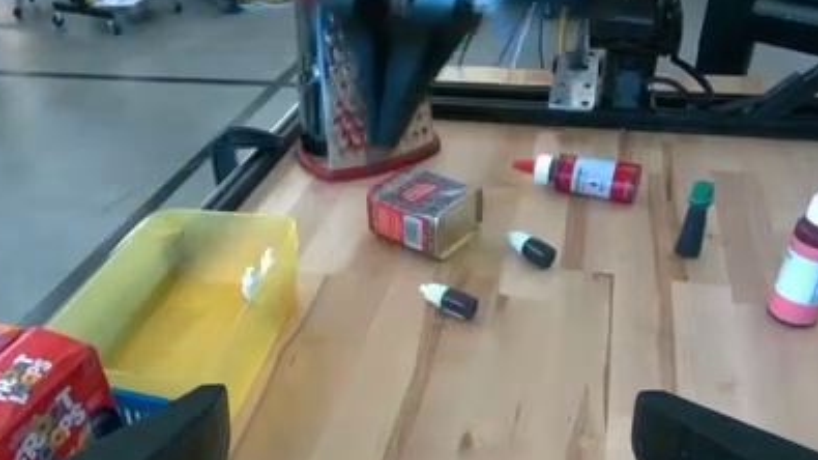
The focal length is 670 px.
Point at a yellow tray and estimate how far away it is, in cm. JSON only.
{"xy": [181, 334], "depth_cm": 46.5}
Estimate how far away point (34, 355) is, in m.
0.302
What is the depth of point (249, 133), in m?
0.648
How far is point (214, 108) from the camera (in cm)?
242.0
